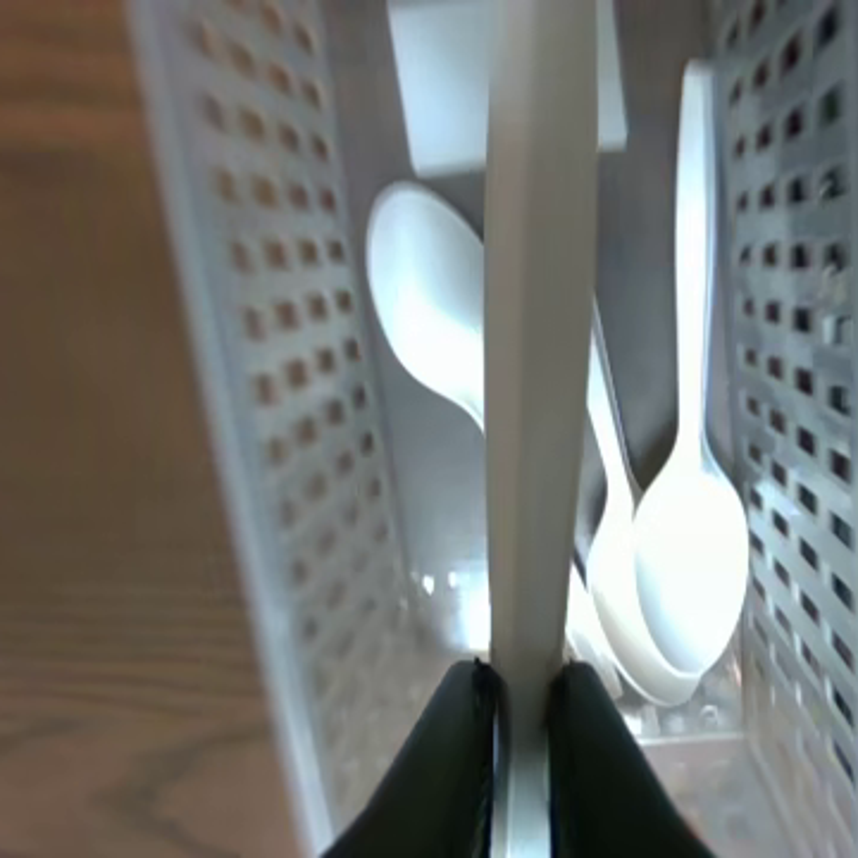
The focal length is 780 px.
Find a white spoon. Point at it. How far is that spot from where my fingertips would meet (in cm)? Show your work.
Where the fingertips would meet: at (505, 704), depth ~ 9.5 cm
White spoon: at (689, 515), depth ~ 23.1 cm
Forward = object depth - fingertip depth = 23.1 - 9.5 = 13.6 cm
Right of the fingertips ~ 5.4 cm
Down from the fingertips ~ -0.8 cm
Total distance = sqrt(forward**2 + right**2 + down**2) = sqrt(13.6**2 + 5.4**2 + (-0.8)**2) = 14.7 cm
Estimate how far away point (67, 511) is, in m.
0.249
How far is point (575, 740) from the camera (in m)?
0.071
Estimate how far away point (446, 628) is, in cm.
24.8
